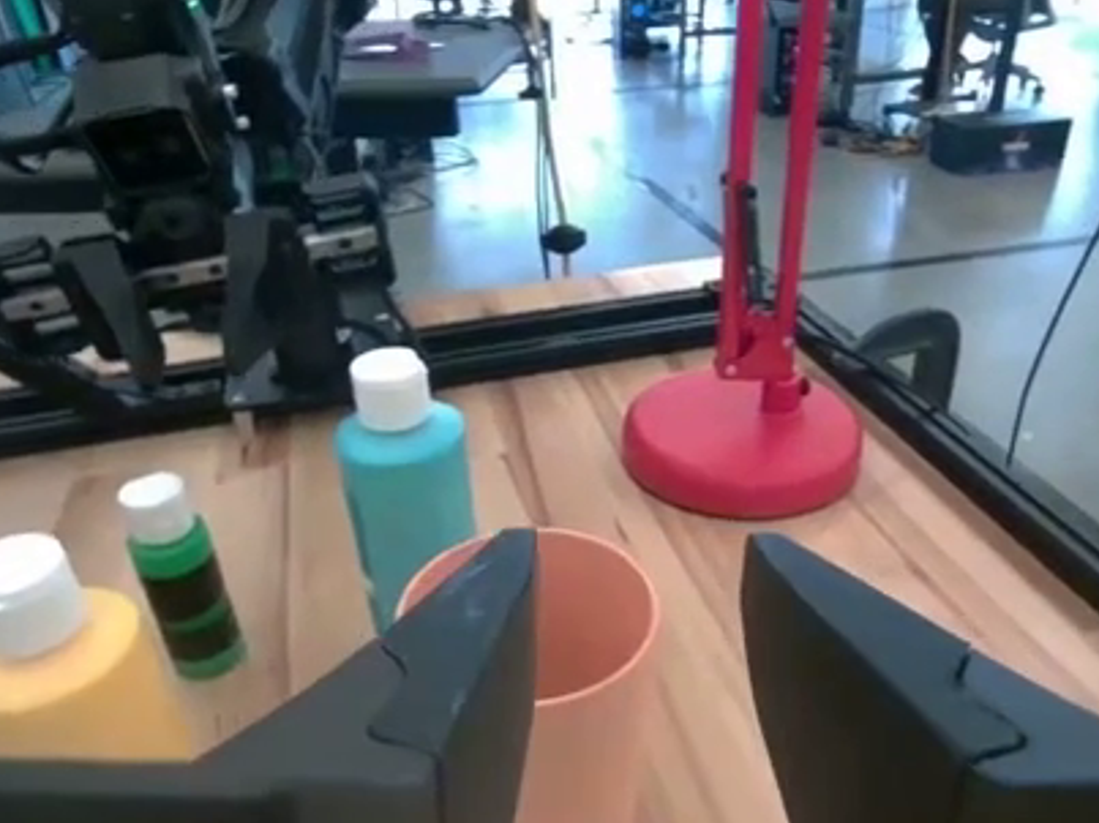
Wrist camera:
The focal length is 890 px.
Prompt: Does the green paint bottle @ column 175, row 560 stretch wider than 6.2cm? Answer yes or no.
Response: no

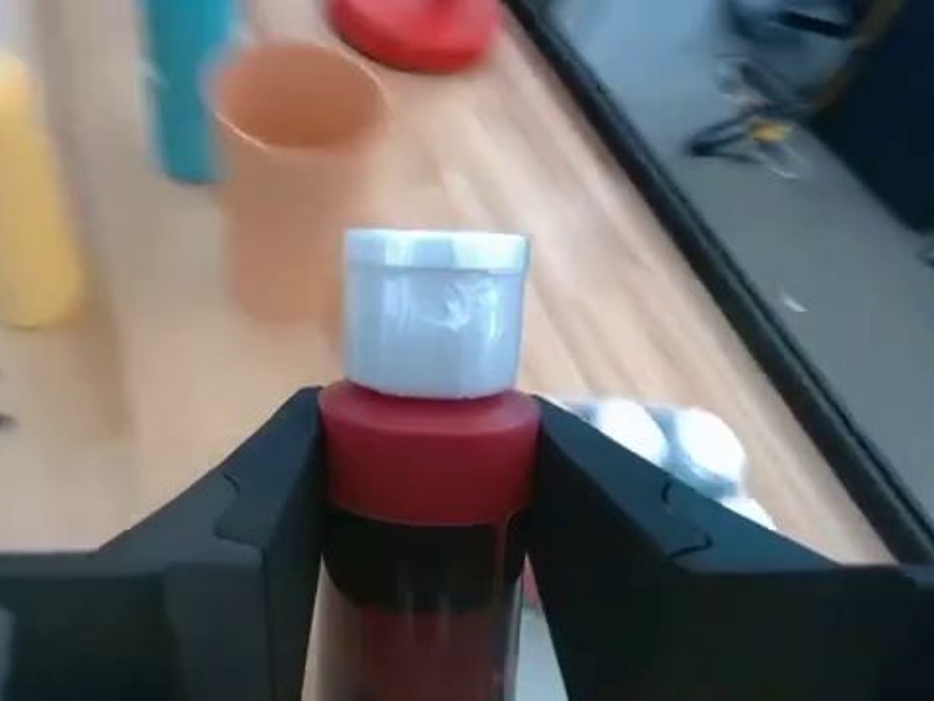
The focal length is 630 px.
Prompt: Does the orange cup @ column 298, row 100 stretch wider than 3cm? Answer yes or no.
Response: yes

